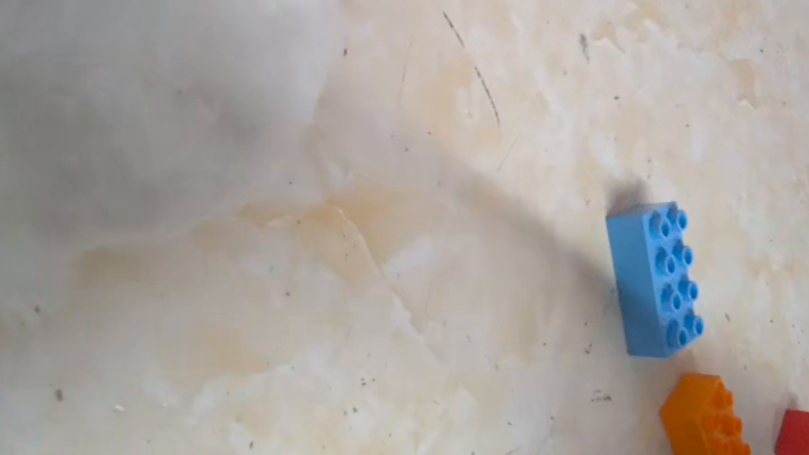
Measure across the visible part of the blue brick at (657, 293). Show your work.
Actual span ~ 6.5 cm
Opposite edges: (644, 206), (667, 357)
Span in the image = sqrt((667 - 644)**2 + (357 - 206)**2) = 153 px
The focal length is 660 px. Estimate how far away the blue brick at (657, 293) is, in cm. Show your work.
Depth = focal length * actual span / span in the image = 660 * 6.5 / 153 = 28.0 cm
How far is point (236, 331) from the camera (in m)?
0.191
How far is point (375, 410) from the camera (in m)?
0.220
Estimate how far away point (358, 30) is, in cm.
22.4
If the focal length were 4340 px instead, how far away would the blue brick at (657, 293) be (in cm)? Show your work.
Depth = focal length * actual span / span in the image = 4340 * 6.5 / 153 = 184.4 cm
